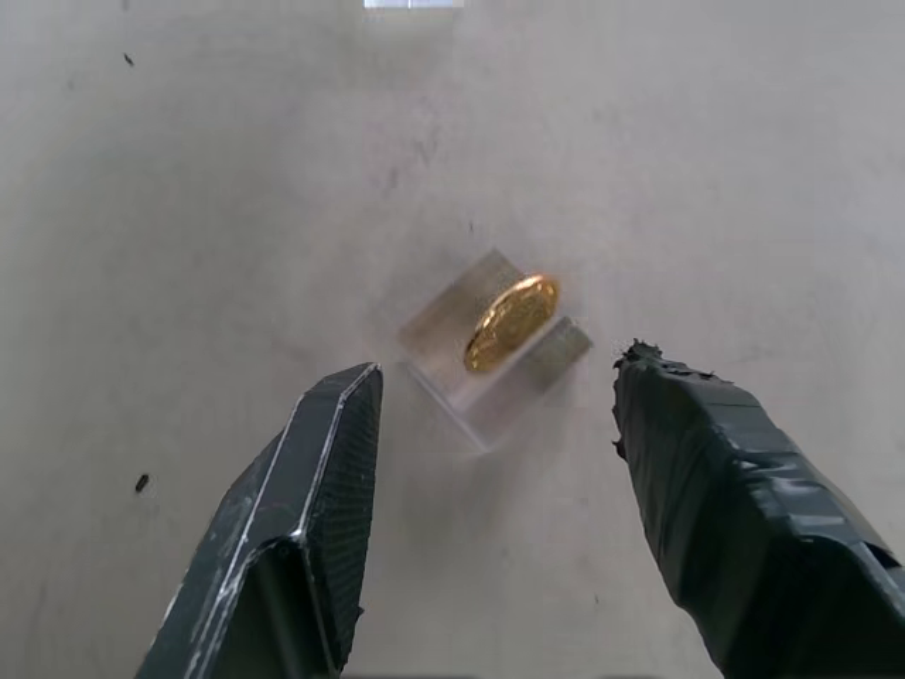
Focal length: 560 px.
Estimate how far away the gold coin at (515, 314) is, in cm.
12.4
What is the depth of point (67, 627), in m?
0.103
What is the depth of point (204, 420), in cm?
11.9
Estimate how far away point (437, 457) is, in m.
0.117
